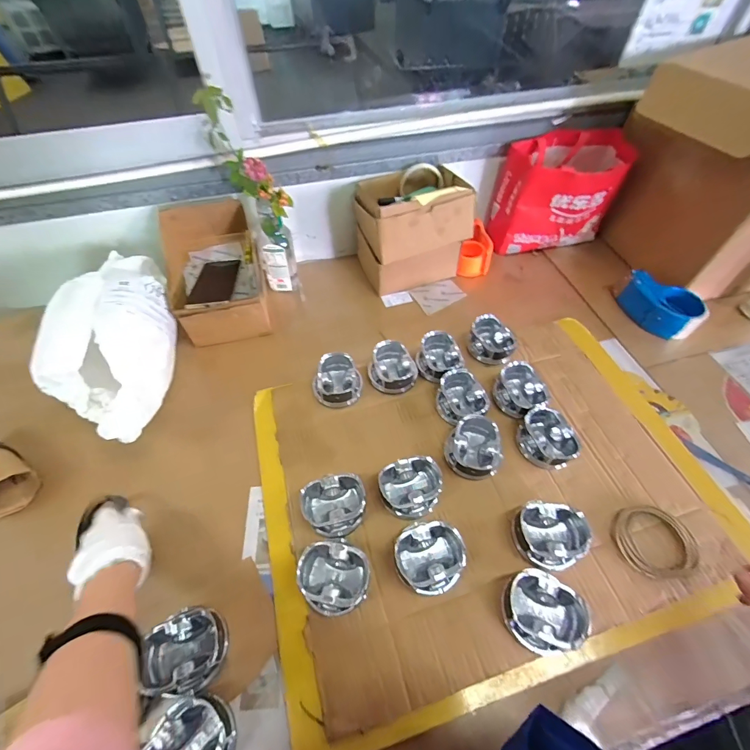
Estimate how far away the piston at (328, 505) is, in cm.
51.0
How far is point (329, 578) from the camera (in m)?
0.438
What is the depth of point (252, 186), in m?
0.615
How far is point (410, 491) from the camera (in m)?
0.498
